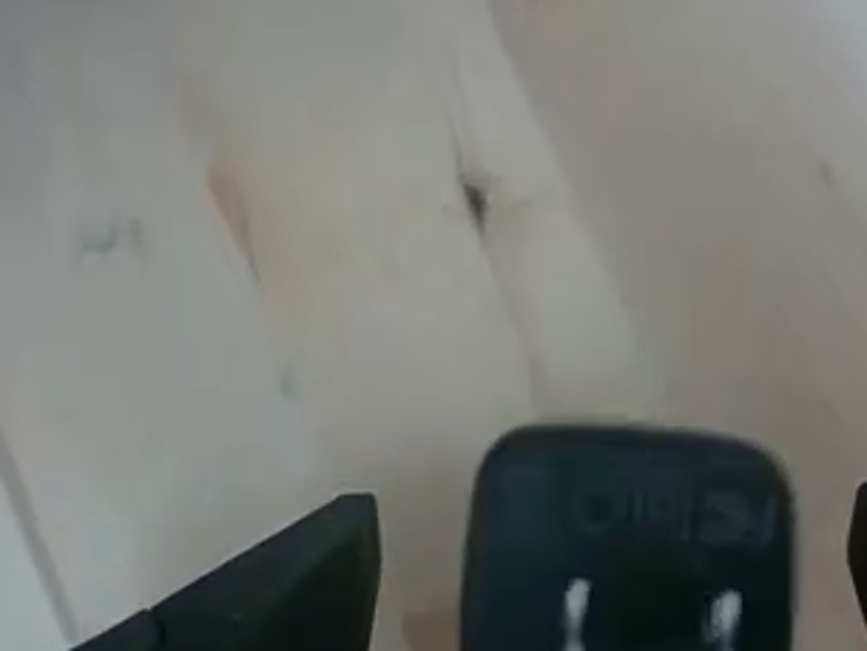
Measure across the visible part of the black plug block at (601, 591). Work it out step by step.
Real size ≈ 3.2 cm
Opposite edges: (461, 586), (791, 600)
Apparent size = √((791 - 461)² + (600 - 586)²) = 330 px
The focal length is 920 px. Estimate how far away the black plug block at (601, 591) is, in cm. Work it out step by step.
Depth = focal length · real size / apparent size = 920 · 3.2 / 330 = 8.9 cm
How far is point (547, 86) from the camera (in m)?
0.13
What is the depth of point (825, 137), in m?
0.13
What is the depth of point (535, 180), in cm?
13.1
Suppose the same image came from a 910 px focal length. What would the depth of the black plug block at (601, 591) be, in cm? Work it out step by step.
Depth = focal length · real size / apparent size = 910 · 3.2 / 330 = 8.8 cm
